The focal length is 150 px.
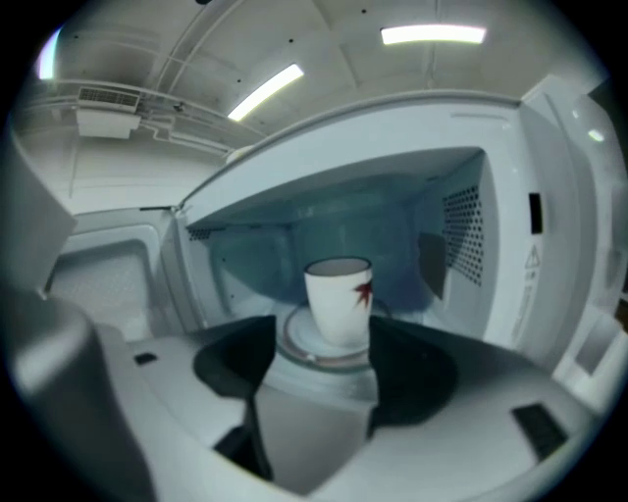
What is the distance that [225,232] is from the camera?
208 millimetres

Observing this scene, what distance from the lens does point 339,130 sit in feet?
0.221

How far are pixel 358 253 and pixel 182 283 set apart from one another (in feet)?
1.057

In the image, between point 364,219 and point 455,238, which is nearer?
point 455,238

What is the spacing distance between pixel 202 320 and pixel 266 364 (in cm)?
15.1

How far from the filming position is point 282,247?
0.356m

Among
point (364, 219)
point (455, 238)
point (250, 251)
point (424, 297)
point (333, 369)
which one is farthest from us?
point (364, 219)

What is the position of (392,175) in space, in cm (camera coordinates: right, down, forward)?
(5.4, -5.1, 9.3)

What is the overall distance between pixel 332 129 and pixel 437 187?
4.75 inches

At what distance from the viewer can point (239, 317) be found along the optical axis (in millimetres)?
219

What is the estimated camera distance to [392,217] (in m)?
0.286

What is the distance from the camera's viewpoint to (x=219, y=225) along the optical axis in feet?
0.636

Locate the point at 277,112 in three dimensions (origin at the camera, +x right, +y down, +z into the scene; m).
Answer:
(-0.925, -3.112, 2.633)

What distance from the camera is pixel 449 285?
0.359ft

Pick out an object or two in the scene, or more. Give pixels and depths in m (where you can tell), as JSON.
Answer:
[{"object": "open microwave", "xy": [509, 245]}, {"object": "cup", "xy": [338, 300], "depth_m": 0.139}]

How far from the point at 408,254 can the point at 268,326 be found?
0.297 metres

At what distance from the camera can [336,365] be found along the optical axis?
133mm

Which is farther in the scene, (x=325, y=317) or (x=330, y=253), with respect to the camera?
(x=330, y=253)
